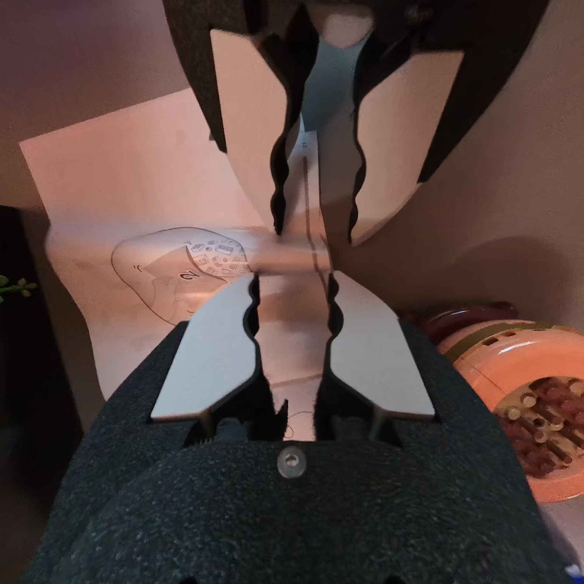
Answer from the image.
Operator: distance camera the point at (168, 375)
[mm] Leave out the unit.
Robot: 72
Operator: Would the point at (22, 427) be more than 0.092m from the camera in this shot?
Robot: Yes
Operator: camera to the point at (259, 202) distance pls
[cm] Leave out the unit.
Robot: 12.6
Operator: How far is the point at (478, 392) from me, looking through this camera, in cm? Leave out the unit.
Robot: 9.8
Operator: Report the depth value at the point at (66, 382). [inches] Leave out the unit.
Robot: 7.2
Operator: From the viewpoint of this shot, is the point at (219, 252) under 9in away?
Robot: Yes
